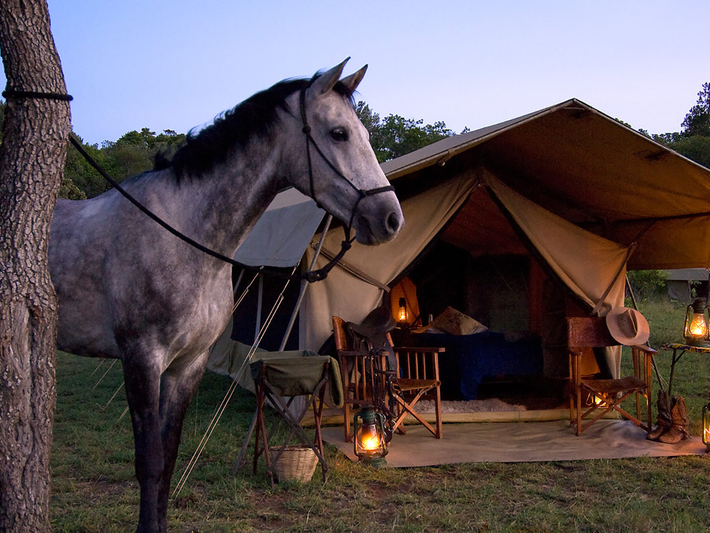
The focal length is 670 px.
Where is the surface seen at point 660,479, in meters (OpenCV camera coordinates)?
(1.90, 1.32, 4.12)

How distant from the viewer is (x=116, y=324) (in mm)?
2490

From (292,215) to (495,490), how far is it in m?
2.57

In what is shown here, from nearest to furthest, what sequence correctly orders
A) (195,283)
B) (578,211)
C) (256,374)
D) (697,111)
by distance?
(195,283) < (256,374) < (578,211) < (697,111)

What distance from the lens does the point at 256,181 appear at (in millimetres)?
2542

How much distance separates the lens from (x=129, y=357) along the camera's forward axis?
2434 millimetres

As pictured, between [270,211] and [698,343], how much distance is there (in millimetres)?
3789

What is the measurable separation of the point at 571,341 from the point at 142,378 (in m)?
4.07

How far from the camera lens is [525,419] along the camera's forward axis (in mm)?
6000

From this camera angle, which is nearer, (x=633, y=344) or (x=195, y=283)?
(x=195, y=283)

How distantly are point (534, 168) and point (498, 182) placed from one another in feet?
2.09

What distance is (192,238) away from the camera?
2.52 meters

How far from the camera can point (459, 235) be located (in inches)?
296

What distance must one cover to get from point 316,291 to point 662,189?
2977 millimetres

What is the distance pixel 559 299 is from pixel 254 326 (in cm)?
303

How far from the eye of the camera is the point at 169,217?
2.54 meters

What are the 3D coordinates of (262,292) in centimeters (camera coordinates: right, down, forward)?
(-86, 24, 622)

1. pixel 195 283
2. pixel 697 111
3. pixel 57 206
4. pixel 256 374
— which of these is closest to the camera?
pixel 195 283

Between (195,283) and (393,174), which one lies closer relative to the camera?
(195,283)

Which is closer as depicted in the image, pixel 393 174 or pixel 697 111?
pixel 393 174

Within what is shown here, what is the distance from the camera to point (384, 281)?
215 inches

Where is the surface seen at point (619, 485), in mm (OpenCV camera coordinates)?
(1595, 1320, 3994)

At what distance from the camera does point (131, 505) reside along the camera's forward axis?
351cm
